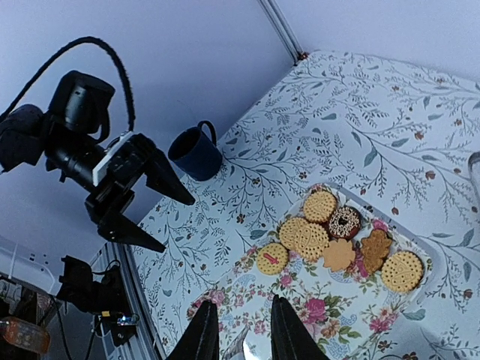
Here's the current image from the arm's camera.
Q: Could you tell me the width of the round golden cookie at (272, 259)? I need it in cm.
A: Somewhere near 4.6 centimeters.
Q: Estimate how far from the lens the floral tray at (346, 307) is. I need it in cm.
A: It's 25.5 centimeters away.
